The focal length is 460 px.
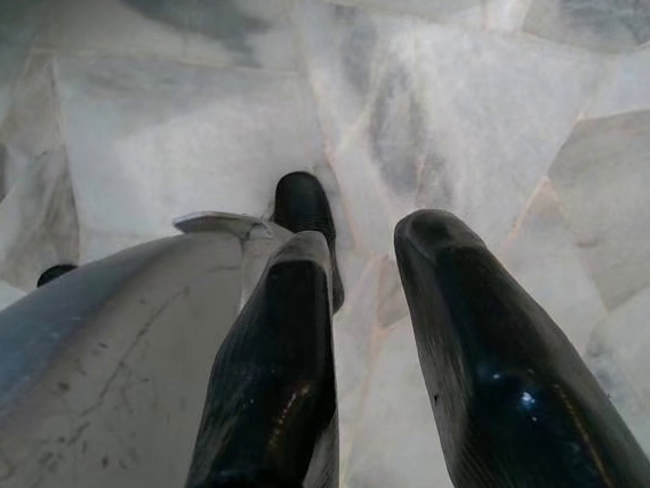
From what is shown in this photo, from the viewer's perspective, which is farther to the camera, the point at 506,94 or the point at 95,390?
the point at 506,94

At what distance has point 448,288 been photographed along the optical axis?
7.1 cm

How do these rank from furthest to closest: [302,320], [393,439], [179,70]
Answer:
[393,439] > [179,70] > [302,320]

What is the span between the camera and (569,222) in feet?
2.13

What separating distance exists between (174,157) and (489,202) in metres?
0.43

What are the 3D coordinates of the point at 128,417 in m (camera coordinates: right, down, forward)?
(-0.047, 0.041, 0.108)

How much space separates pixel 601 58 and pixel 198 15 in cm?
54.8

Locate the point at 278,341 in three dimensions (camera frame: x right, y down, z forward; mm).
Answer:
(-6, 13, 62)

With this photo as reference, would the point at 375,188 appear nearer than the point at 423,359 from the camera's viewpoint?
No

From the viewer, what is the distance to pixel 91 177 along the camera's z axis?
0.61 metres

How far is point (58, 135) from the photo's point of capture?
59.6 centimetres

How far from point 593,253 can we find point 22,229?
0.80 metres

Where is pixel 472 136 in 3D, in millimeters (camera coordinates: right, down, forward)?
(200, -147, 624)

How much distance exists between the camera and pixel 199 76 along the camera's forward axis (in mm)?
594

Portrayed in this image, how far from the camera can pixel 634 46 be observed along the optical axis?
0.63 m

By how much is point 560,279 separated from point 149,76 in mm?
633

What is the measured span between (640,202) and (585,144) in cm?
11.7

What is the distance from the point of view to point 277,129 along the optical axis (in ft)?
1.99

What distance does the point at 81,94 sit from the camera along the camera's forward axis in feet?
1.94

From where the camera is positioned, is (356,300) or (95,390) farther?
(356,300)

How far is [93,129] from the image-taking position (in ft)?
1.96

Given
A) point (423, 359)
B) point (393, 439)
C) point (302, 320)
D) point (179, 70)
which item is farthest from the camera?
point (393, 439)

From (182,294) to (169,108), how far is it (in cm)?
51.1
